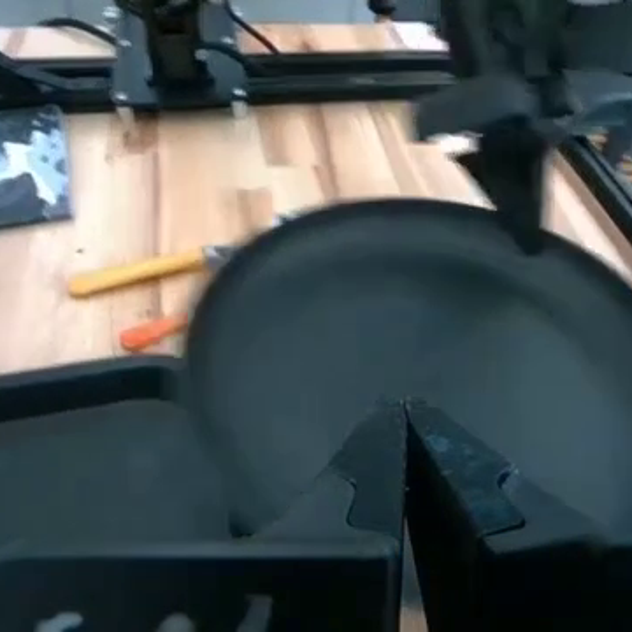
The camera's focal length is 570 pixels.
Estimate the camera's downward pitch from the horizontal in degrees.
51°
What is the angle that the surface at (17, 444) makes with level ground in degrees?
2°
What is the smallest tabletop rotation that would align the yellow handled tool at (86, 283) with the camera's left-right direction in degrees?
22°
